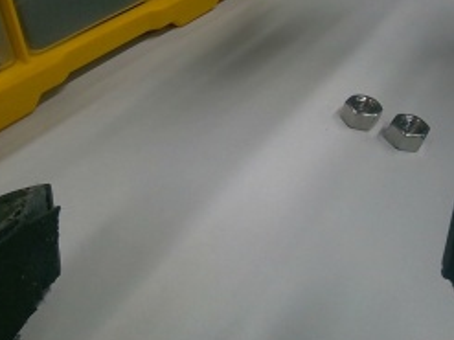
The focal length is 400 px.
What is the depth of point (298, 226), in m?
0.20
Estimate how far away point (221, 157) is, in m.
0.23
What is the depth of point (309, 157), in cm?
23.4
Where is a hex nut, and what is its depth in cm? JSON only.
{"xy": [359, 113], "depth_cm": 24.7}
